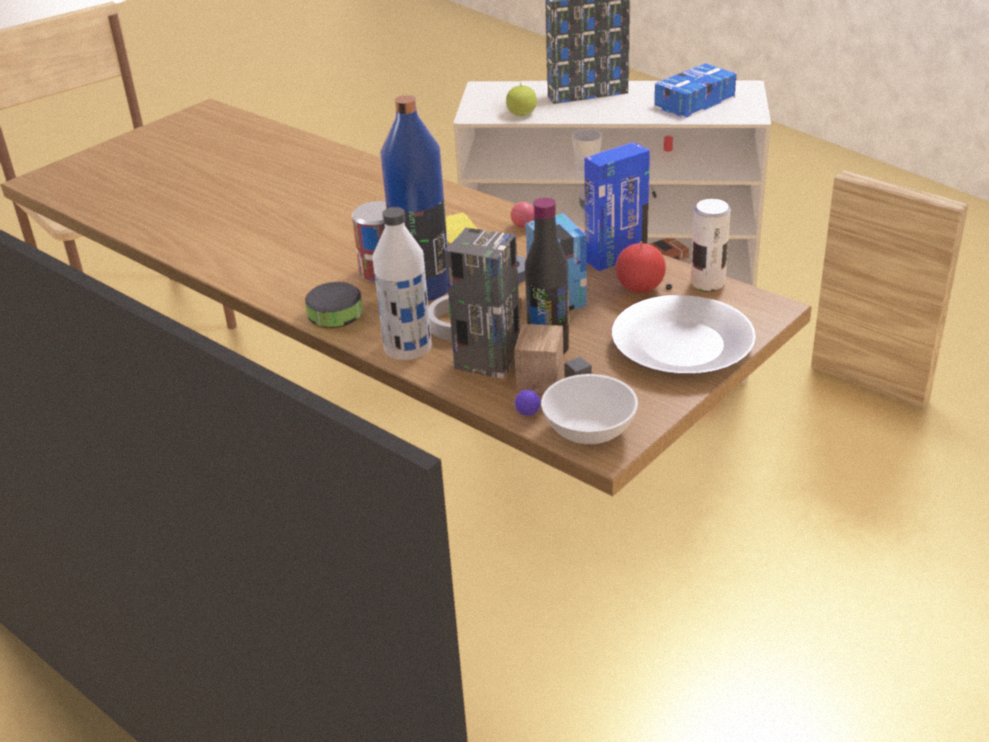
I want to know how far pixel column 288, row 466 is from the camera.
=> approximately 1.34 metres
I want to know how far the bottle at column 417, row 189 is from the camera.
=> approximately 1.74 metres
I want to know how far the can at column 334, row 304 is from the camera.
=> approximately 1.79 metres
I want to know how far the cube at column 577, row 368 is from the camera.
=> approximately 1.64 metres
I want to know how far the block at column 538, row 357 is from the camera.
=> approximately 1.61 metres
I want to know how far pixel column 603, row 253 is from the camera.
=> approximately 1.89 metres
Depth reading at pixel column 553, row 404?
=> approximately 1.58 metres
